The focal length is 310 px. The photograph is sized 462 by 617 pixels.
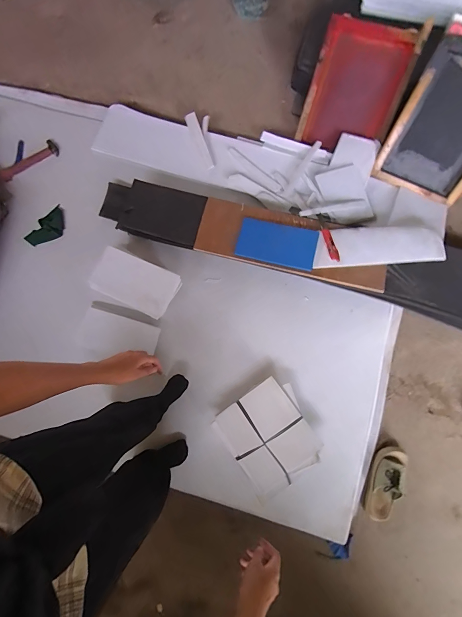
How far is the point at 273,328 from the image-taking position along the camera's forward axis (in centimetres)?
119.2

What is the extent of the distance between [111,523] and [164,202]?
3.381 feet

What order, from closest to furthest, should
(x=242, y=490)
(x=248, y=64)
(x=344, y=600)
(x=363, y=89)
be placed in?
(x=242, y=490) < (x=344, y=600) < (x=363, y=89) < (x=248, y=64)

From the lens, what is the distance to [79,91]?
1.494m

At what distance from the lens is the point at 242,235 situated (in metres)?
1.182

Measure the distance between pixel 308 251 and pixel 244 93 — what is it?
36.61 inches

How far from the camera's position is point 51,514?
0.361 m

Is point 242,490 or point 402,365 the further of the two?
point 402,365

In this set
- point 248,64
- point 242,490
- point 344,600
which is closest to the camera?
point 242,490

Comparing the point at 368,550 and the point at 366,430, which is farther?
the point at 368,550

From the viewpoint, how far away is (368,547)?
3.764 feet

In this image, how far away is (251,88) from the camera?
1.484 metres

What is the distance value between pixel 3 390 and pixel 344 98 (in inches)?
60.25

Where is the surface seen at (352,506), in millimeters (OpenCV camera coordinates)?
(404, 656, 1020)

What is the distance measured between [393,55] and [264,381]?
53.16 inches

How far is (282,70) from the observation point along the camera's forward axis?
4.990 ft

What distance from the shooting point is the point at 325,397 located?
1104 millimetres

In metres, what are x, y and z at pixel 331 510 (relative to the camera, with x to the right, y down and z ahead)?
(0.333, 0.666, 1.015)

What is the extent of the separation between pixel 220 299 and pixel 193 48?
130.9 centimetres

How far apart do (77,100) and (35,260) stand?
2.607ft

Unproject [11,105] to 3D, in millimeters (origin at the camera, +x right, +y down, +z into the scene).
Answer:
(-994, -916, 1390)

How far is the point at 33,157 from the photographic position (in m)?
1.327

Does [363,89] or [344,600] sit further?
[363,89]
